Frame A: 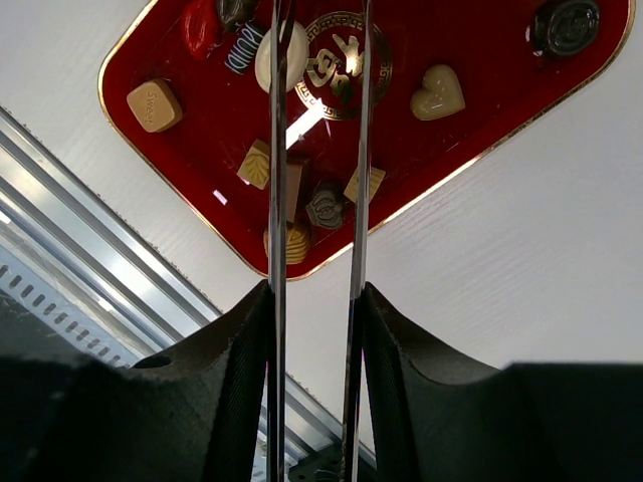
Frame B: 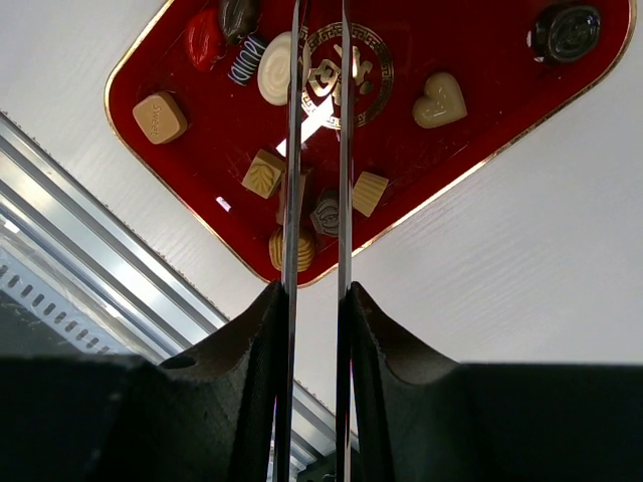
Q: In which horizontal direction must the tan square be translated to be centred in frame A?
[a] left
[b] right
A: [b] right
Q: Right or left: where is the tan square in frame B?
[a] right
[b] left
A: [b] left
